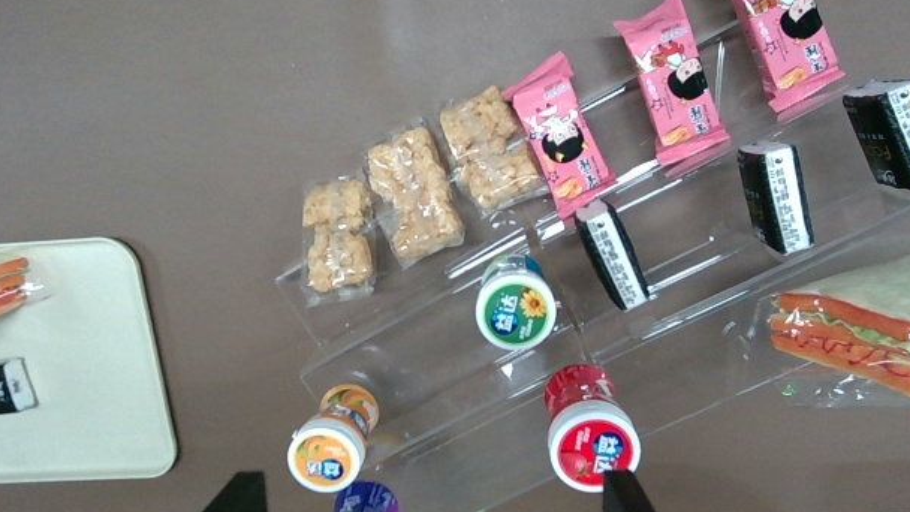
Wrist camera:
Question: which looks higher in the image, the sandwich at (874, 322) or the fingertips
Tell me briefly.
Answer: The sandwich at (874, 322) is higher in the image.

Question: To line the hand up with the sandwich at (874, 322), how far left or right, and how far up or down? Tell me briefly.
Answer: 24.2 centimetres right and 0.4 centimetres up to line up with the sandwich at (874, 322).

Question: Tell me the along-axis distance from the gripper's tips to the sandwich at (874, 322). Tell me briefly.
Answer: I'd say 18.3 centimetres.

